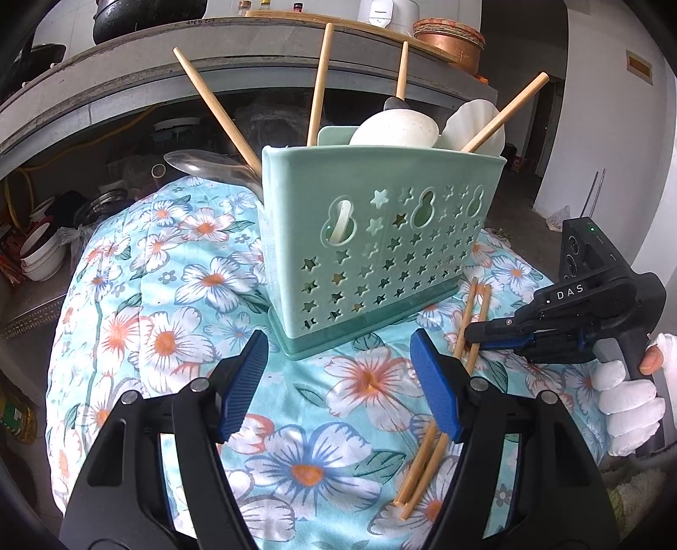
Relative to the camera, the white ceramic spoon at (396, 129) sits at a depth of 13 cm.
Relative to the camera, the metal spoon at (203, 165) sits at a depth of 12 cm.
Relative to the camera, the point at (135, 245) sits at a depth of 23 cm.
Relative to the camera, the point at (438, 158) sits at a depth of 13 cm.
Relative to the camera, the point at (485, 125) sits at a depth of 13 cm.
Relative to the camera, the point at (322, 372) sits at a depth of 16 cm.
